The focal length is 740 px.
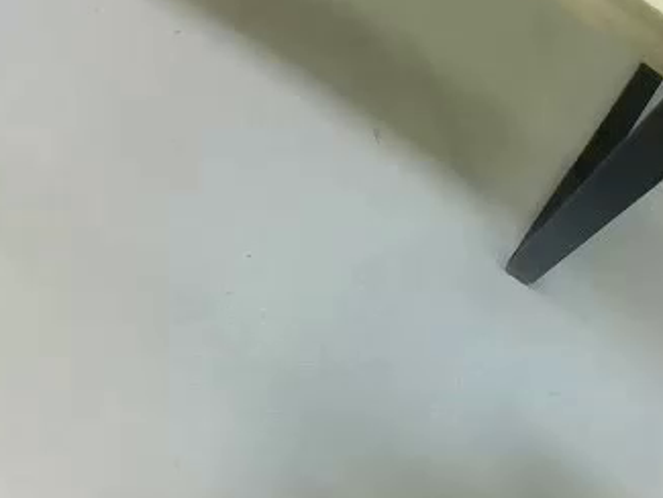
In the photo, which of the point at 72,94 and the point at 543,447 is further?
the point at 72,94

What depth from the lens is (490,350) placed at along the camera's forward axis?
9.58 inches

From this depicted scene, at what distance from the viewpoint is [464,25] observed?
0.885 ft

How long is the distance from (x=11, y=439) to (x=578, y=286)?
0.21 meters

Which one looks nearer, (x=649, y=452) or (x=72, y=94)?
(x=649, y=452)

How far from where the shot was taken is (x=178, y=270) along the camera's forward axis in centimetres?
25.3

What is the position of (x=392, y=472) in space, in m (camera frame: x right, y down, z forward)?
(0.020, 0.073, 0.236)

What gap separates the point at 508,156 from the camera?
25.8 centimetres

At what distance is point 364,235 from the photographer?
253 mm

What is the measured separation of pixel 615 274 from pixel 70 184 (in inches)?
7.81

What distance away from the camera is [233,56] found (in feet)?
0.89

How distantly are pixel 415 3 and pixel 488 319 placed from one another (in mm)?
123

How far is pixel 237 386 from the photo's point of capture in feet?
0.80

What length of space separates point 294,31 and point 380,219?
8.0cm

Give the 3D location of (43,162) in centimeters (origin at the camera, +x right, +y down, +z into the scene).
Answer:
(-10.8, -3.4, 26.4)

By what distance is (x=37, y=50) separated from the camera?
275 mm

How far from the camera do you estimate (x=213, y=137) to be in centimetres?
26.3

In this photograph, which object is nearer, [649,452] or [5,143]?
[649,452]

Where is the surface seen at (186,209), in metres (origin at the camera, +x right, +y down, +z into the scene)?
(-0.051, -0.014, 0.258)

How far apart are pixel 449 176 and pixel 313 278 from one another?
60 millimetres

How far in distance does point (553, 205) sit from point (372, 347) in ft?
0.27
